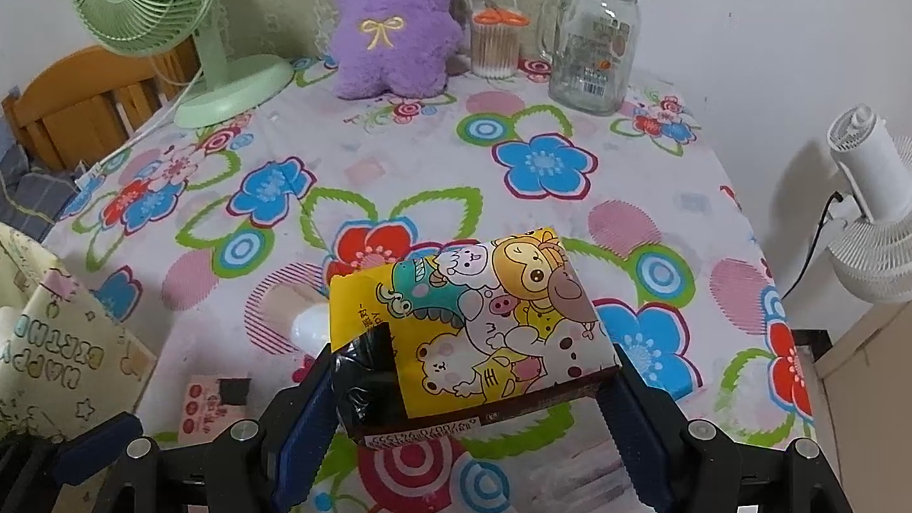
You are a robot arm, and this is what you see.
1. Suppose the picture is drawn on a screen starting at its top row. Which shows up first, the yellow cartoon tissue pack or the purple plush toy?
The purple plush toy.
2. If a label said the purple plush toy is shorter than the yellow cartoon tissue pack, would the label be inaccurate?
Yes.
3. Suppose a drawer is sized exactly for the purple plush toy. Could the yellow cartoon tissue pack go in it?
Yes.
